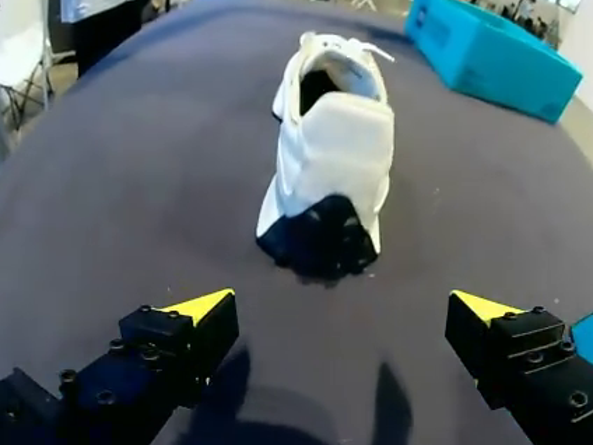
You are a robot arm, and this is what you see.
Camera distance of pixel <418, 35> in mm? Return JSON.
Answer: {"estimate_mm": 530}
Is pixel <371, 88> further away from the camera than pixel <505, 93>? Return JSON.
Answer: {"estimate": false}
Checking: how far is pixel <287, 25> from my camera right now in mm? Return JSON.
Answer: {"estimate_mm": 529}
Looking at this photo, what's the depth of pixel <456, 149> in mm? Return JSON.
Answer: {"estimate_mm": 313}
